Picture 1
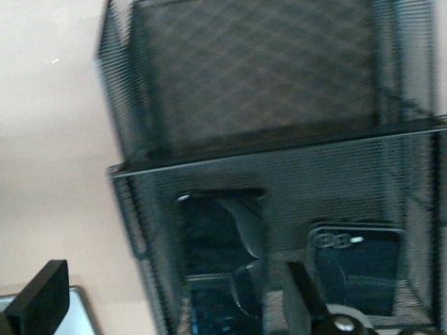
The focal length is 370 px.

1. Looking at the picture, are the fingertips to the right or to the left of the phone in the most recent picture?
left
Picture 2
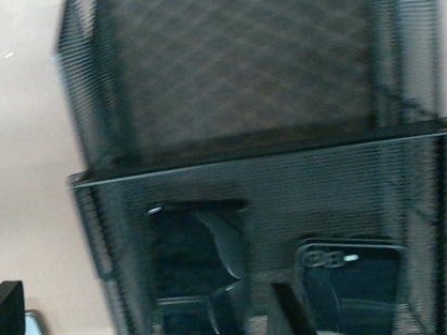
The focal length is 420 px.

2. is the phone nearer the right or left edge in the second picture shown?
right
